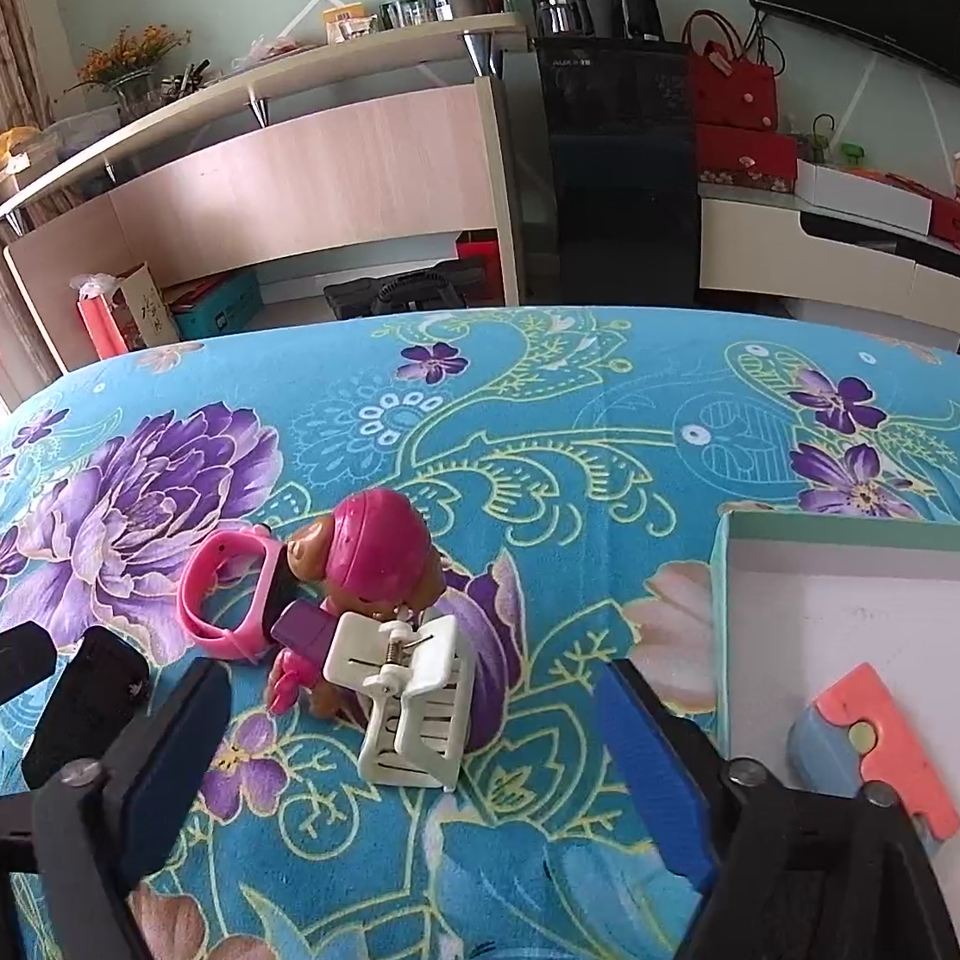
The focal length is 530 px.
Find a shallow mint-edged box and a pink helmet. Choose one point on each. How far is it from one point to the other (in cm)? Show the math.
Shallow mint-edged box: at (743, 523), depth ~ 15.9 cm
Pink helmet: at (379, 547), depth ~ 14.7 cm
Gap across the image ~ 12.6 cm
Depth gap = 15.9 - 14.7 = 1.2 cm
Distance = sqrt(gap across the image**2 + depth gap**2) = sqrt(12.6**2 + 1.2**2) = 12.7 cm
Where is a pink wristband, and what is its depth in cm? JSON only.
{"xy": [249, 640], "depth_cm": 18.4}
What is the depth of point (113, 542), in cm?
25.8
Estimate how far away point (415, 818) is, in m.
0.142
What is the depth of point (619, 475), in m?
0.221
